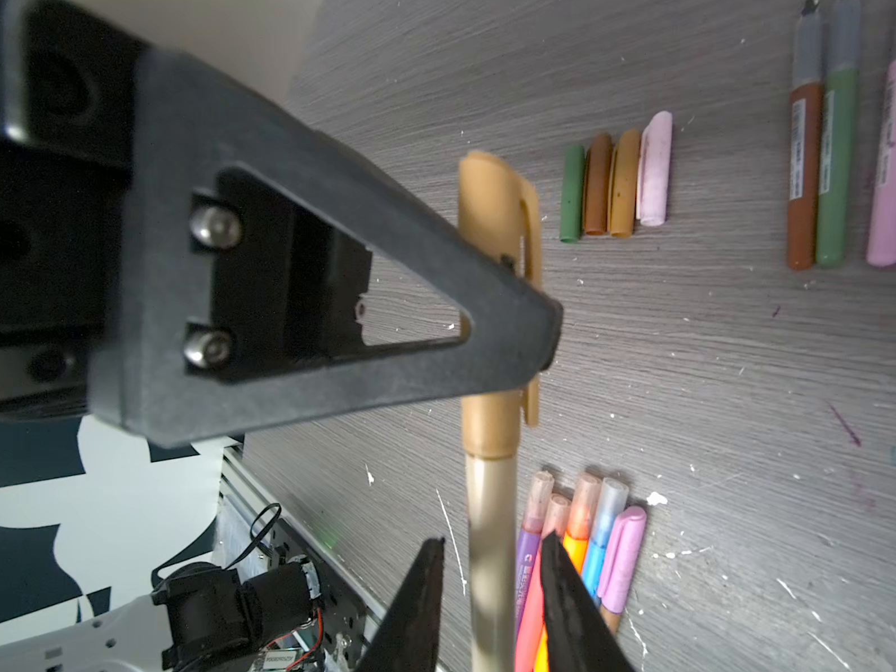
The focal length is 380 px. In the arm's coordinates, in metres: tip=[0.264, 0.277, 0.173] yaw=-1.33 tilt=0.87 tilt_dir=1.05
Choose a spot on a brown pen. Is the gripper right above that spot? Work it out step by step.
Brown pen: pixel (805, 98)
Spot straight below the gripper: (492, 556)
Error right in the picture: about 0.068 m
Error up in the picture: about 0.161 m
Picture right, in the arm's axes = (cos(yaw), sin(yaw)) = (cos(-1.33), sin(-1.33)) = (0.238, -0.971)
Picture up, in the arm's axes = (-sin(yaw), cos(yaw)) = (0.971, 0.238)
Move = error right * picture right + error up * picture up = 0.068 * (0.238, -0.971) + 0.161 * (0.971, 0.238) = (0.173, -0.028) m
New position = tip + move = (0.264, 0.277) + (0.173, -0.028) = (0.437, 0.249) m
Length of the move = sqrt(0.173^2 + (-0.028)^2) = 0.175 m
Lined up (within 0.02 m)? 0.175 >= 0.02, so no
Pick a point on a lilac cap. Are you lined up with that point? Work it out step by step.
Lilac cap: pixel (628, 528)
Spot straight below the gripper: (492, 556)
Error right in the picture: about -0.022 m (as if seen from straight overhead; perspective puts the point's pixel right of the landing spot)
Error up in the picture: about -0.039 m (as if seen from straight overhead; perspective puts the point's pixel above the landing spot)
Picture right, in the arm's axes = (cos(yaw), sin(yaw)) = (cos(-1.33), sin(-1.33)) = (0.238, -0.971)
Picture up, in the arm's axes = (-sin(yaw), cos(yaw)) = (0.971, 0.238)
Move = error right * picture right + error up * picture up = -0.022 * (0.238, -0.971) + (-0.039) * (0.971, 0.238) = (-0.043, 0.012) m
New position = tip + move = (0.264, 0.277) + (-0.043, 0.012) = (0.221, 0.289) m
Length of the move = sqrt((-0.043)^2 + 0.012^2) = 0.045 m
Lined up (within 0.02 m)? 0.045 >= 0.02, so no
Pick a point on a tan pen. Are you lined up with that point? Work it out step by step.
Tan pen: pixel (497, 197)
Spot straight below the gripper: (492, 556)
Error right in the picture: about 0.019 m
Error up in the picture: about 0.075 m
Picture right, in the arm's axes = (cos(yaw), sin(yaw)) = (cos(-1.33), sin(-1.33)) = (0.238, -0.971)
Picture up, in the arm's axes = (-sin(yaw), cos(yaw)) = (0.971, 0.238)
Move = error right * picture right + error up * picture up = 0.019 * (0.238, -0.971) + 0.075 * (0.971, 0.238) = (0.077, -0.001) m
New position = tip + move = (0.264, 0.277) + (0.077, -0.001) = (0.341, 0.276) m
Length of the move = sqrt(0.077^2 + (-0.001)^2) = 0.077 m
Lined up (within 0.02 m)? 0.077 >= 0.02, so no
